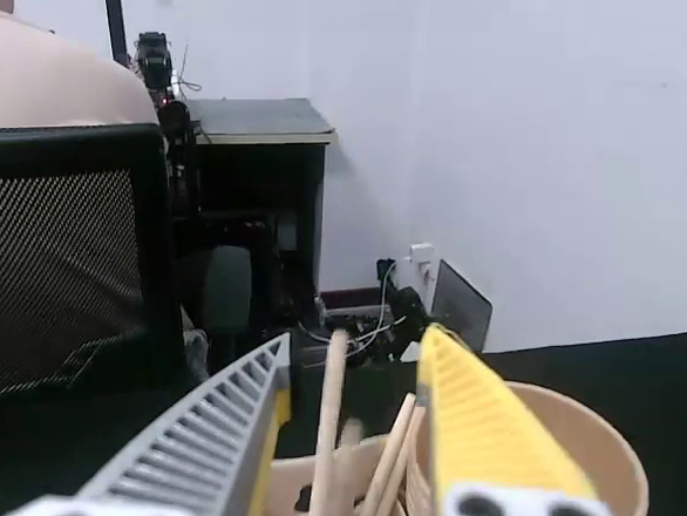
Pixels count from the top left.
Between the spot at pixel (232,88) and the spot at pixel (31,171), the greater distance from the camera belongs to the spot at pixel (232,88).
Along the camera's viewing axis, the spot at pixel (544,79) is 0.94 metres out.
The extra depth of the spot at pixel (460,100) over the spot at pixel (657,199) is 0.49 metres.
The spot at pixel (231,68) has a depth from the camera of 1.48 metres.
